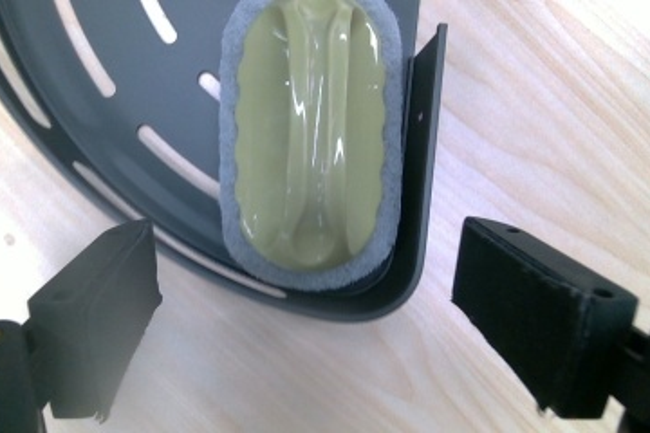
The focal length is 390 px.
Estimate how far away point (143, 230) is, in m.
0.09
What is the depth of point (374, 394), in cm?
20.3
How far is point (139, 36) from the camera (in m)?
0.19
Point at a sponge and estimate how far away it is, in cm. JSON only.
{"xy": [311, 65], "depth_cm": 15.0}
